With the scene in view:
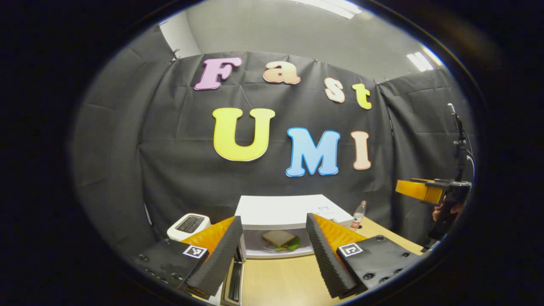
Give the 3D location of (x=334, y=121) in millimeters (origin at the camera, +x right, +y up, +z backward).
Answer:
(408, 258, -802)

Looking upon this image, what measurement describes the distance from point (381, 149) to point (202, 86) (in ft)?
4.675

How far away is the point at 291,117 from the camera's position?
76.4 cm

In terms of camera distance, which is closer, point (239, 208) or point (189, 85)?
point (239, 208)

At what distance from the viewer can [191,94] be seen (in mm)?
650

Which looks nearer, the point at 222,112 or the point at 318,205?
the point at 318,205

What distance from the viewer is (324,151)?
2.601 feet

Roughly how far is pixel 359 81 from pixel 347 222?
1.253 m

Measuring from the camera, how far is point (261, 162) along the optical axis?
2.374 feet

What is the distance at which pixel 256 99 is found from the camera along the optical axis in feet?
2.408

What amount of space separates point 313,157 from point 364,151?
17.06 inches

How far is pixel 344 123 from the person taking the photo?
2.672ft

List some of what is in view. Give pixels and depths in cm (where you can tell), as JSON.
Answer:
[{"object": "toaster", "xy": [189, 224], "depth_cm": 41.7}, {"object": "worktop", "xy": [289, 276]}, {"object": "white microwave oven", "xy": [289, 212], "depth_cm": 46.2}, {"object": "sandwich", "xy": [280, 240], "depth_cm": 49.4}, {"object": "bottle", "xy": [358, 214], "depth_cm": 57.5}, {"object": "door", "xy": [235, 278]}]

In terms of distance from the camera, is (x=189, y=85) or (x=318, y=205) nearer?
(x=318, y=205)

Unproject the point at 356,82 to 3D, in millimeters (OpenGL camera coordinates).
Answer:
(742, 739, -857)

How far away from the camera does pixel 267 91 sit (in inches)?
29.21

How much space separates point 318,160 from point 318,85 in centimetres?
59.8

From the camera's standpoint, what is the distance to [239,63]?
71.2 centimetres
